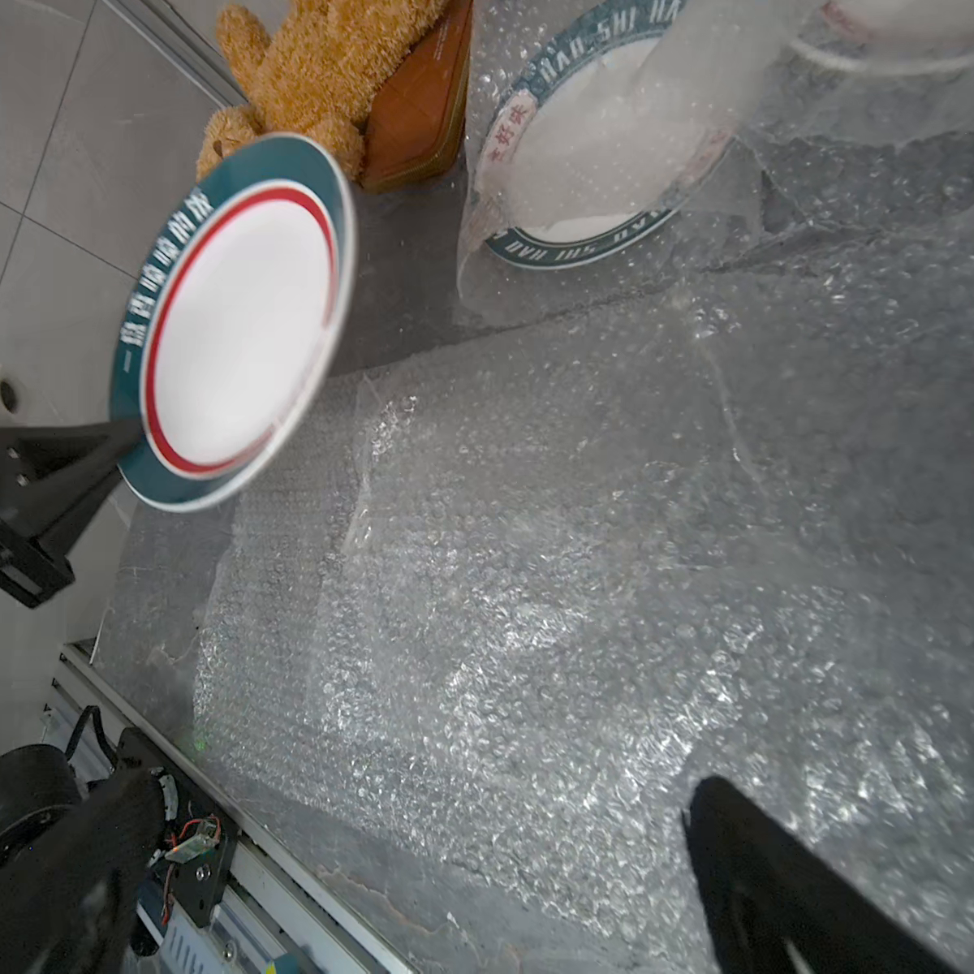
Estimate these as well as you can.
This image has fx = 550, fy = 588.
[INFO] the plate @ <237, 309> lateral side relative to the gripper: left
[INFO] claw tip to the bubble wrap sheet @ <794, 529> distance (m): 0.222
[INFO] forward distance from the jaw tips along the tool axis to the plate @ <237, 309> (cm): 25.8
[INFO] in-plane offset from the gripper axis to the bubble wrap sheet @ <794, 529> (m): 0.159 right, then 0.037 down
